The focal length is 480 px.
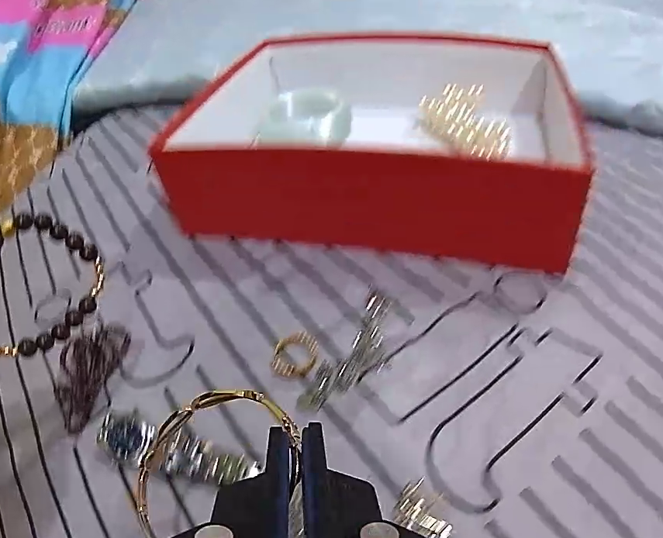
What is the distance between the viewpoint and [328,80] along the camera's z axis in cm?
38.0

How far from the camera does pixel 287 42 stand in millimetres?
366

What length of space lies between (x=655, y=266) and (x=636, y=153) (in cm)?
12.3

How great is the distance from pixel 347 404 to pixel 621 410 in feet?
0.399

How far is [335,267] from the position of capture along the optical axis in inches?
9.98

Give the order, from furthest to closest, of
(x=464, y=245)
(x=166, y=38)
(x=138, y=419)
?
(x=166, y=38)
(x=464, y=245)
(x=138, y=419)

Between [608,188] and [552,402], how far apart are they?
168 millimetres

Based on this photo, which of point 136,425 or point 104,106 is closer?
point 136,425

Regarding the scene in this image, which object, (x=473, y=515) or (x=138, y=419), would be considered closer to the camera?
(x=473, y=515)

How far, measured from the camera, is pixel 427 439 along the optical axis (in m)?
0.181

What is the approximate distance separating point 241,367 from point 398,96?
0.262m

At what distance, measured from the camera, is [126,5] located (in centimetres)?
69.6

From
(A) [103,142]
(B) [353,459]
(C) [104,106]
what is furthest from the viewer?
(C) [104,106]

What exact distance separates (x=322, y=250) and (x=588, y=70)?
0.943ft

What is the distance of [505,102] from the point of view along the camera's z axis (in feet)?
1.143

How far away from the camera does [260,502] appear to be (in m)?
0.083

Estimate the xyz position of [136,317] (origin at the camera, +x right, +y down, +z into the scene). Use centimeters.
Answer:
(-10.7, 2.5, 24.7)

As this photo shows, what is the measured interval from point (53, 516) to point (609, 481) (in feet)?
0.787

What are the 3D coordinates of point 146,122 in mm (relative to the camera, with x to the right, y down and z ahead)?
(-175, -147, 428)

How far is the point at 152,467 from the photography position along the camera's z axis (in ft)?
0.608

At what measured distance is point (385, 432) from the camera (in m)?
0.185

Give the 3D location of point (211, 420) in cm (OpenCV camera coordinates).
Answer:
(-5.3, 6.6, 19.9)
